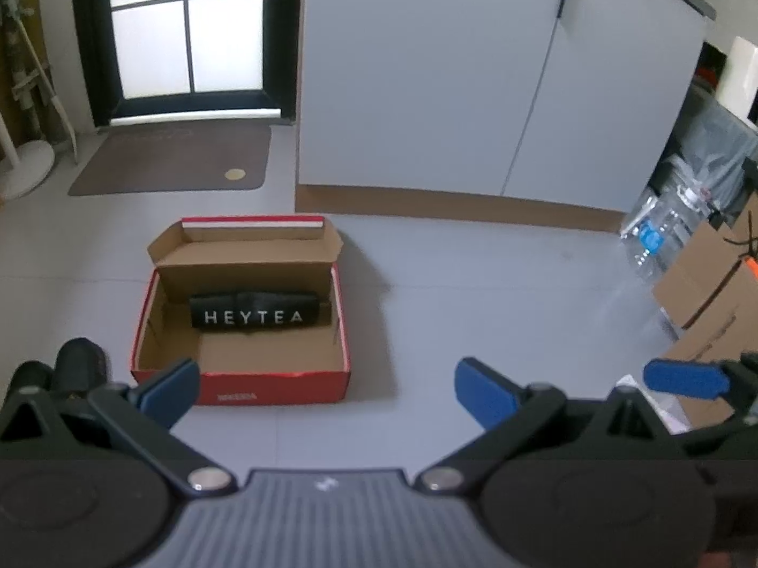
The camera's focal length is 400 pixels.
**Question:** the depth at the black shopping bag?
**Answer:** About 630 millimetres

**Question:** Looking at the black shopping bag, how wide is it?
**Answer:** About 64 millimetres

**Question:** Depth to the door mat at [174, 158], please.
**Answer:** About 1029 millimetres

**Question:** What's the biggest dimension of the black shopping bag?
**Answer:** About 215 millimetres

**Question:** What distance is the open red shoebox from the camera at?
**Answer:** About 520 millimetres

